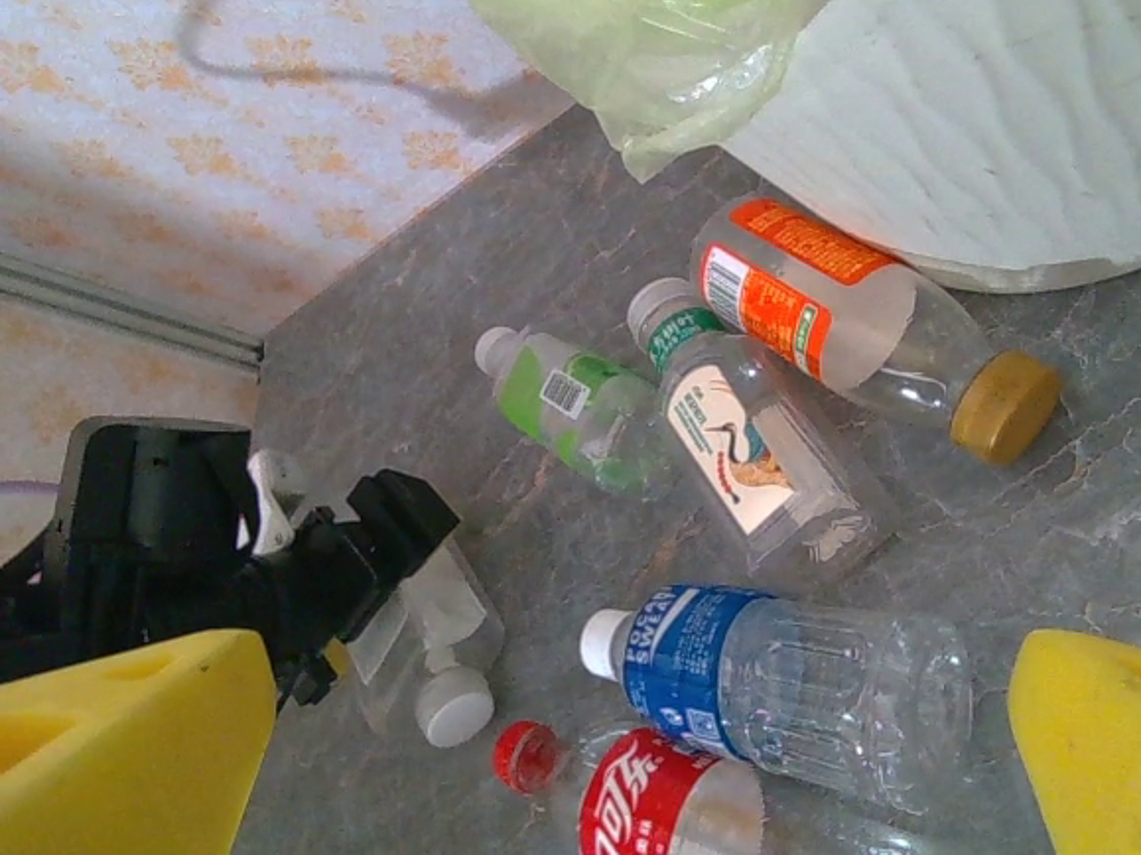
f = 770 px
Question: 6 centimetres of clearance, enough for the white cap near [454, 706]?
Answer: yes

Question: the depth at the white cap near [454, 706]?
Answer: 42.9 centimetres, roughly.

